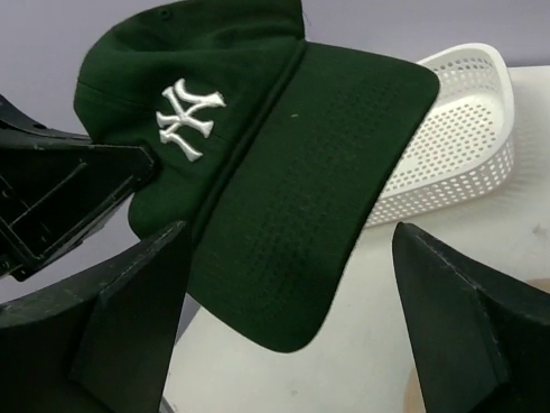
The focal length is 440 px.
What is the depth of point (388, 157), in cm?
16.5
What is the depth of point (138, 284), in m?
0.100
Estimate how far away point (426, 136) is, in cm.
68.8
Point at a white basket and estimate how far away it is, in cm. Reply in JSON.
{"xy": [469, 108], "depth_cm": 66.2}
